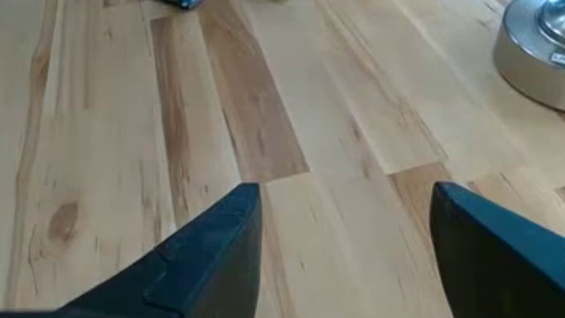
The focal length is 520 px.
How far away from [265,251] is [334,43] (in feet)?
0.682

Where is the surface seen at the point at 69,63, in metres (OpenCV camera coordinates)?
(-0.181, -0.082, 0.441)

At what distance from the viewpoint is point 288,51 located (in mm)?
428

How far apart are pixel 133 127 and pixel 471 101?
0.246 meters

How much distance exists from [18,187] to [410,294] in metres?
0.255

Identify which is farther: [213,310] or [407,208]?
[407,208]

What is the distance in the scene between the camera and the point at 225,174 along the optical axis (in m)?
0.338

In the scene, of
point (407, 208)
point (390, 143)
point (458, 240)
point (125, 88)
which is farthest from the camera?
point (125, 88)

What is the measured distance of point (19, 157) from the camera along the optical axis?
0.365m

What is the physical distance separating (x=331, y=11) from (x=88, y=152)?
244 mm

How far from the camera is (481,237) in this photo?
0.082 m

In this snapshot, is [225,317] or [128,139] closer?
[225,317]

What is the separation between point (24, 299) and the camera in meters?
0.287

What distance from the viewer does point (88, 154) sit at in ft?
1.186

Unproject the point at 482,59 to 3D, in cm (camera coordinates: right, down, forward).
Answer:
(16.0, -7.9, 39.9)

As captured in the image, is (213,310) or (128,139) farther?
(128,139)

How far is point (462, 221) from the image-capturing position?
0.289 ft

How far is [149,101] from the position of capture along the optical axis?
397mm

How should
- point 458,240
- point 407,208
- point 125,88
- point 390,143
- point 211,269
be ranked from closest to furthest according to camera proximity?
point 211,269
point 458,240
point 407,208
point 390,143
point 125,88

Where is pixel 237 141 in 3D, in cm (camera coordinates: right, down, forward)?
(-3.1, -1.3, 35.8)

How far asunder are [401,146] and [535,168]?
8.4cm

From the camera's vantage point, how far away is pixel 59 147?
1.211 ft

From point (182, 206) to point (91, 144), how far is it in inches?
3.68
